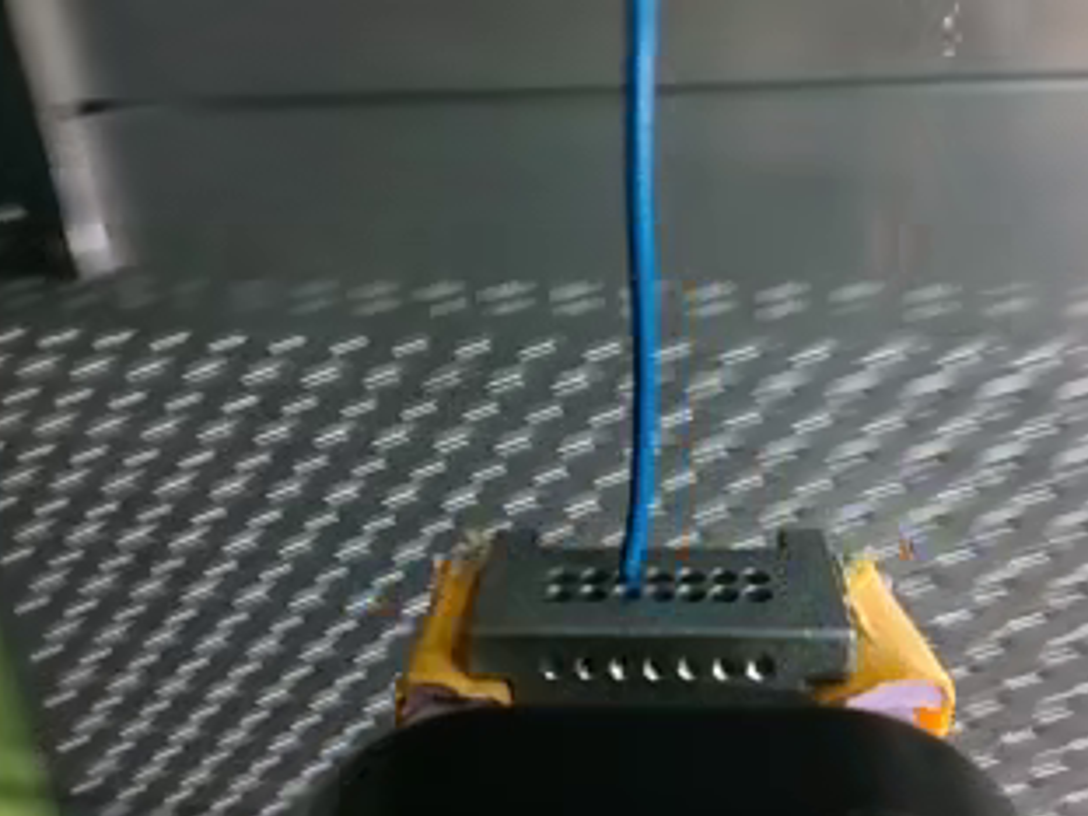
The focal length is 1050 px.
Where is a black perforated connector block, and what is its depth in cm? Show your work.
Position in the image: (729, 635)
Opposite edges: (470, 616), (848, 616)
Apparent span = 848 - 470 = 378 px
Physical span ≈ 4.1 cm
Depth = focal length * physical span / apparent span = 1050 * 4.1 / 378 = 11.4 cm
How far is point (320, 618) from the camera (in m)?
0.36
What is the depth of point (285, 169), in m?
0.30
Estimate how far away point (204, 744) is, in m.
0.39
